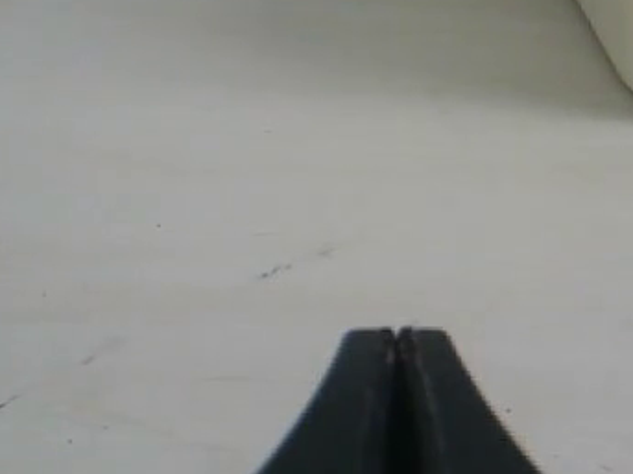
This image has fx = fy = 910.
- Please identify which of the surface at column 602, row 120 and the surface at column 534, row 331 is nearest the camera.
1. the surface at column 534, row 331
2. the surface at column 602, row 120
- 1
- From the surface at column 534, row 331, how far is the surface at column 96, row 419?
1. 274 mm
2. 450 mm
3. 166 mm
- 3
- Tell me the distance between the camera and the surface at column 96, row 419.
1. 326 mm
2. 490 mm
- 1
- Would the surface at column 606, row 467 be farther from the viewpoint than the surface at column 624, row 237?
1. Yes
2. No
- 2
